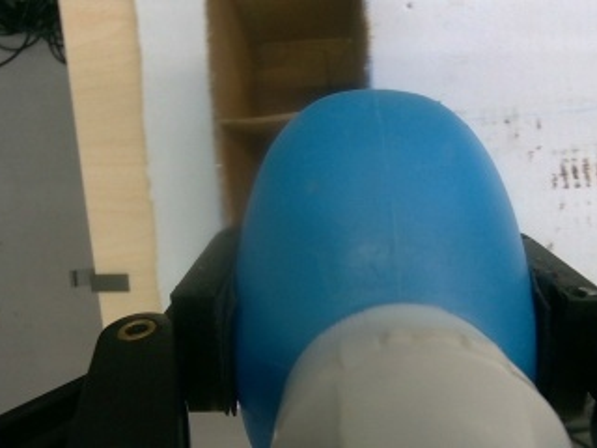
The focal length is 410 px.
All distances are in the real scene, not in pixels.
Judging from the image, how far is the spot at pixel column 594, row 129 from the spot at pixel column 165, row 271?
about 47.3 centimetres
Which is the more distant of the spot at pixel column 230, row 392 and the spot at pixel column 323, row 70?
the spot at pixel column 323, row 70
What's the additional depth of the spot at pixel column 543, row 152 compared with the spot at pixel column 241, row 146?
about 8.5 centimetres
